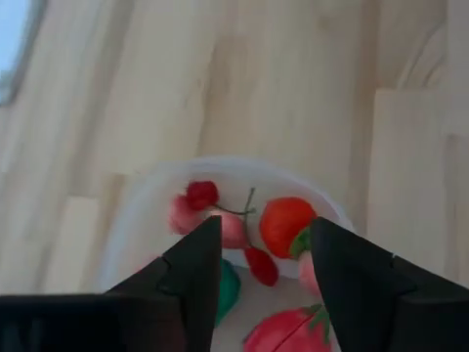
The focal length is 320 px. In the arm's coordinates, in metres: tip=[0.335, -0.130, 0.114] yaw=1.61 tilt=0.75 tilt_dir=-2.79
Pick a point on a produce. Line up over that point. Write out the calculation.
Produce: pixel (286, 224)
Where the gripper would land: (298, 262)
Error right in the picture: about -0.005 m
Error up in the picture: about 0.022 m
Picture right, in the arm's axes = (cos(yaw), sin(yaw)) = (cos(1.61), sin(1.61)) = (-0.039, 0.999)
Picture up, in the arm's axes = (-sin(yaw), cos(yaw)) = (-0.999, -0.039)
Move = error right * picture right + error up * picture up = -0.005 * (-0.039, 0.999) + 0.022 * (-0.999, -0.039) = (-0.022, -0.006) m
New position = tip + move = (0.335, -0.130) + (-0.022, -0.006) = (0.313, -0.136) m
Length of the move = sqrt((-0.022)^2 + (-0.006)^2) = 0.023 m
Lined up before moving (within 0.02 m)? 0.023 >= 0.02, so no
